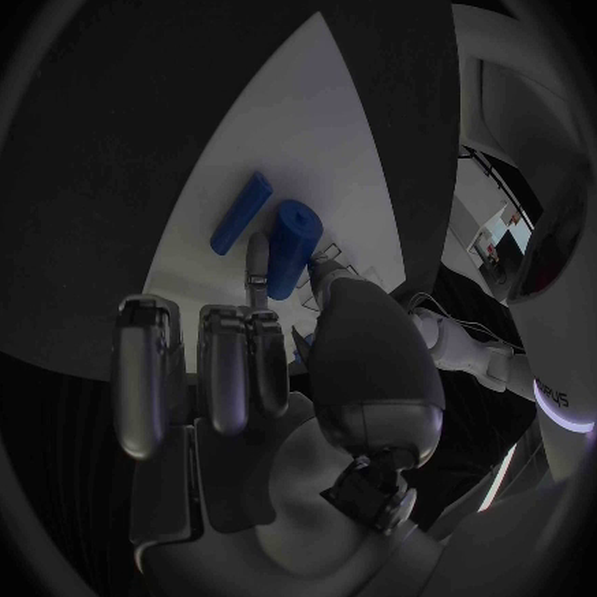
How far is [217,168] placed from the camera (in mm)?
89

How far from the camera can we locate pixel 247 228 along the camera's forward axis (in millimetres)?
129

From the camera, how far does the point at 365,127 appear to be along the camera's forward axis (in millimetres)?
101

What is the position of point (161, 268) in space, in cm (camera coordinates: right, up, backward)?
(-10.8, 1.8, -12.1)

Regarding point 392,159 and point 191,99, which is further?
point 392,159

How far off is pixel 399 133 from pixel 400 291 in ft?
1.125

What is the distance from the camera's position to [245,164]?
0.308 feet

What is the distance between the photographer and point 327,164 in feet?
0.372

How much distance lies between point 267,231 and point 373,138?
10.0 centimetres

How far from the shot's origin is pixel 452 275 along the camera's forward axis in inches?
46.04

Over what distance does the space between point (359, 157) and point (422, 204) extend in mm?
134

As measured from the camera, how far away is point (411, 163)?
0.139 m

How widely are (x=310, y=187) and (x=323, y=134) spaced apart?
3.3 centimetres

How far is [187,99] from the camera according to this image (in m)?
0.059

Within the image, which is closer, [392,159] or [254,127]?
[254,127]

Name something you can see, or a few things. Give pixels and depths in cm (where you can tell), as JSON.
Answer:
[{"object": "white task board", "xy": [306, 112], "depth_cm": 8.4}, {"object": "blue cylinder", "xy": [288, 246]}]

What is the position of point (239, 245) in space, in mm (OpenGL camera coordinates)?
(-46, 33, -138)

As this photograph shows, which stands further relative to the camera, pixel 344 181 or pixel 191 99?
pixel 344 181
